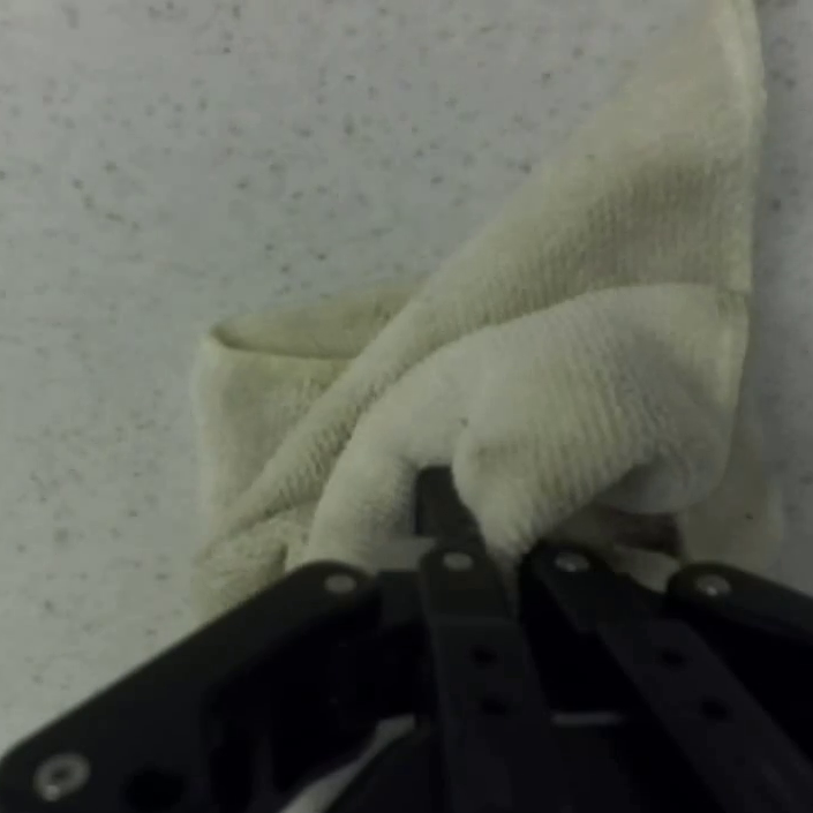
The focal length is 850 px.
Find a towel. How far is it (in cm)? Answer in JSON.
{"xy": [534, 373], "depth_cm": 14.9}
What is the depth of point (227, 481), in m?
0.184
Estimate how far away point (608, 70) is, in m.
0.167
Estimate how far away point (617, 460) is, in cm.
13.8
